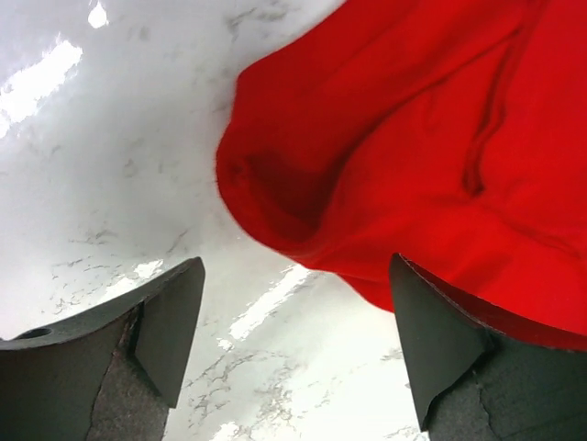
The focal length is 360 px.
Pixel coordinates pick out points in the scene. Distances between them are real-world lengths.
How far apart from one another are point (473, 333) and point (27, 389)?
8.3 centimetres

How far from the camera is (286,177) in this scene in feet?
0.492

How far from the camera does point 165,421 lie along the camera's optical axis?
107 mm

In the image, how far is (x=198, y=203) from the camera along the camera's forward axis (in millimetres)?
150

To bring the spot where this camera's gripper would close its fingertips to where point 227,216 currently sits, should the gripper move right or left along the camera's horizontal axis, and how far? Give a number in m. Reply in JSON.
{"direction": "left", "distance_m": 0.029}

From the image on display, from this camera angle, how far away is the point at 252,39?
13.3cm

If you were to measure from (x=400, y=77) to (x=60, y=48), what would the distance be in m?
0.126

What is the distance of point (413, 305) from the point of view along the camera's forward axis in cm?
11.9

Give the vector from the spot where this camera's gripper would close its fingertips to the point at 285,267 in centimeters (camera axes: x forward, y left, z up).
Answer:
(3.2, 0.5, -0.4)

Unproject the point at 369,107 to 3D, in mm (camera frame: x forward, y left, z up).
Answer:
(153, -30, 49)

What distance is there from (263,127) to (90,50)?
0.062 m

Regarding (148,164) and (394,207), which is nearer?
(148,164)

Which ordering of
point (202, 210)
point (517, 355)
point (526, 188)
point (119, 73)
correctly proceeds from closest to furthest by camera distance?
point (517, 355) < point (119, 73) < point (202, 210) < point (526, 188)

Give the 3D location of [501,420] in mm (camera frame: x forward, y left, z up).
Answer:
(69, -39, -39)

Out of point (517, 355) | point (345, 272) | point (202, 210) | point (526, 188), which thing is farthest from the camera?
point (526, 188)

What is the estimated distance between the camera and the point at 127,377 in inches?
3.29

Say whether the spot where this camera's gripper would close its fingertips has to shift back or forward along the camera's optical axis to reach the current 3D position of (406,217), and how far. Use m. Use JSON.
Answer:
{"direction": "forward", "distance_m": 0.033}

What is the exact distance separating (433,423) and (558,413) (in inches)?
2.07

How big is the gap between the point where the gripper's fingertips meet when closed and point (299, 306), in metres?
0.053

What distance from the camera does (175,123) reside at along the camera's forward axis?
135 millimetres

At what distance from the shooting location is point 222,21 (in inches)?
5.00

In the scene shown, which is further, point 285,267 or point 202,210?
point 285,267

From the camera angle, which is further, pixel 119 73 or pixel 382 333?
pixel 382 333

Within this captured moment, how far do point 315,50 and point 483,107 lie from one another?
93mm

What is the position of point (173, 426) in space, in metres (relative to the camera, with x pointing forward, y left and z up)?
(0.195, 0.068, -0.112)

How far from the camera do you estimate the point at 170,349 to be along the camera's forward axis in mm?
111

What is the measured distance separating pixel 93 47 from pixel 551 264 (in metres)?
0.304
